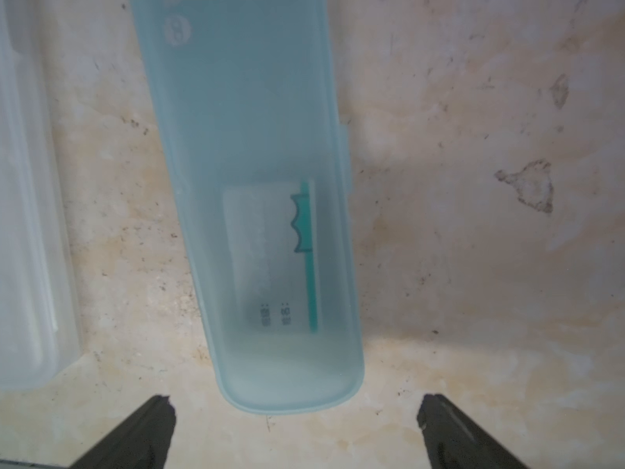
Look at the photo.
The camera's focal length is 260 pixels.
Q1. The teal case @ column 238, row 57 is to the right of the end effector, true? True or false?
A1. false

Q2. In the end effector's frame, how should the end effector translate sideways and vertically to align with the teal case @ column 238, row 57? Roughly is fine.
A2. 1 inch left; 4 inches up

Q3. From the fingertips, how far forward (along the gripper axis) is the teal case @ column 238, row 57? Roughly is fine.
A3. 3 inches

